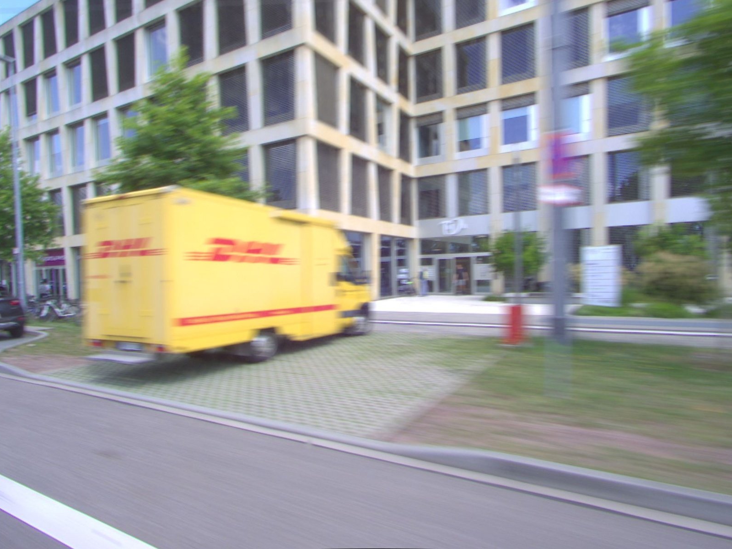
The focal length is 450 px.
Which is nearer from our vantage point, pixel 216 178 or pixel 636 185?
pixel 216 178

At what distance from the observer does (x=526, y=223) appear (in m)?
25.3

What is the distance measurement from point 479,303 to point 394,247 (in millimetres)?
6800

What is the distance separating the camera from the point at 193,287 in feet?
22.4

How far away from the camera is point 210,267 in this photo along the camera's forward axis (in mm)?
7117

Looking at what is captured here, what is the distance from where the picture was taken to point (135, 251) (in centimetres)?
686

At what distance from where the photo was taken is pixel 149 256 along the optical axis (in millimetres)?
6725

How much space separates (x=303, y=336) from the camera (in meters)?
9.13

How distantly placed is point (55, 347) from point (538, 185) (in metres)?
22.9

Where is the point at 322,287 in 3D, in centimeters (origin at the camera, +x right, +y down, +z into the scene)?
(-94, 29, 980)

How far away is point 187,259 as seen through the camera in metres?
6.75

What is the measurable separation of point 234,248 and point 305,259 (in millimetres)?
1985

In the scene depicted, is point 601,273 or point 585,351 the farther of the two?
point 601,273

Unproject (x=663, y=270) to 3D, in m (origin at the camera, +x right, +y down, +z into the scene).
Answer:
(8.97, -0.11, 13.35)

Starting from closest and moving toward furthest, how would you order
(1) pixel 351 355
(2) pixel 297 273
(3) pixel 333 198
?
(1) pixel 351 355, (2) pixel 297 273, (3) pixel 333 198

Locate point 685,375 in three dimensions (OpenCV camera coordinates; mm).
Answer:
(4548, 1379, 6275)

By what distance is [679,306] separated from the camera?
12.7m

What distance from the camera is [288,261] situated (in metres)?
8.84

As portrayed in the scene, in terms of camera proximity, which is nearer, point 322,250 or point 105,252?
point 105,252

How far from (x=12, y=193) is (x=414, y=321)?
56.9 feet

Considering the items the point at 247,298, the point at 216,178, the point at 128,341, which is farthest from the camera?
the point at 216,178

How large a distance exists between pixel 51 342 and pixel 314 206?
36.7 feet

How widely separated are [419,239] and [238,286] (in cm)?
2205
